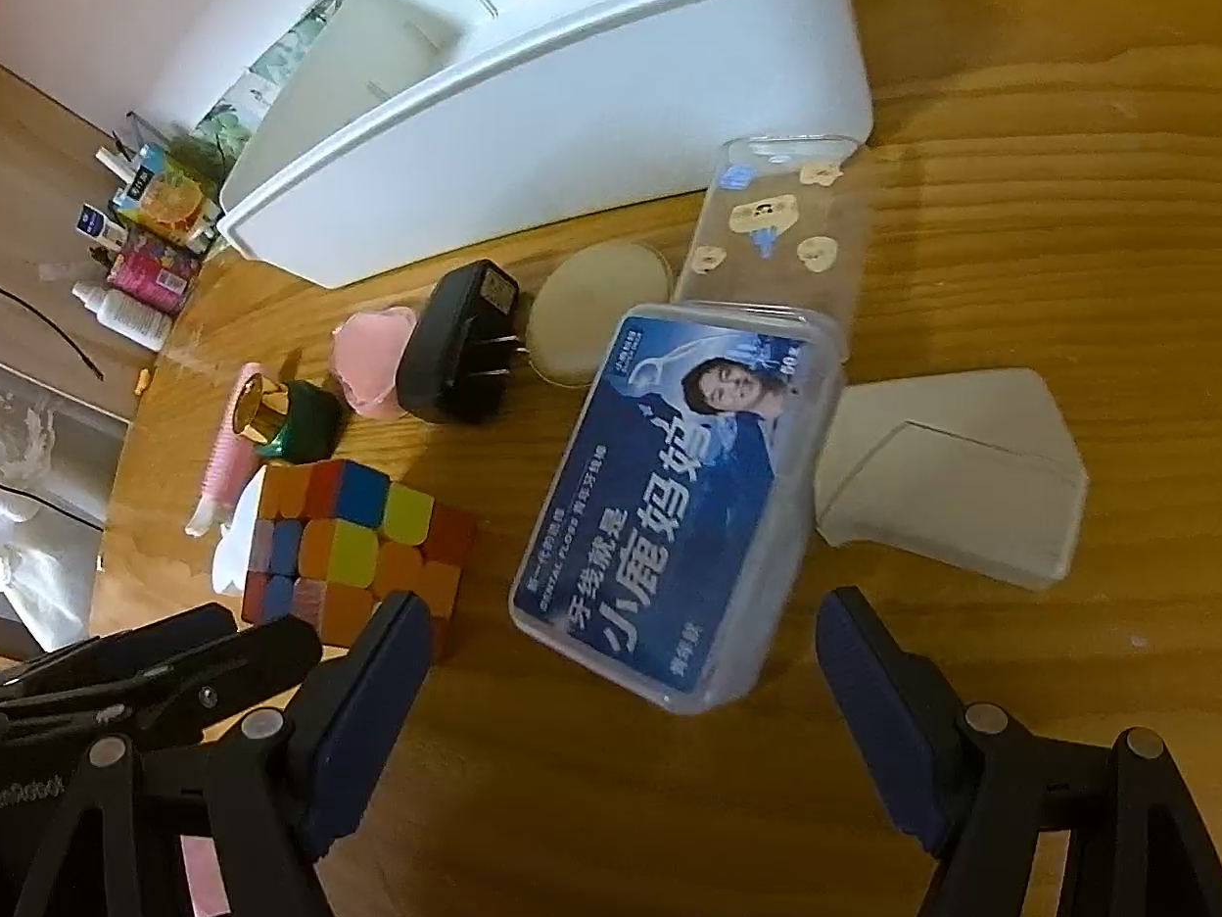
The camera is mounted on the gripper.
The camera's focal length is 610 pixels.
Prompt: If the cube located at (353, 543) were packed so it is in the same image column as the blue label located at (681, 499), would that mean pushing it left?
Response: no

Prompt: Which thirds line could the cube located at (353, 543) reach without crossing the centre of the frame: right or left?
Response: left

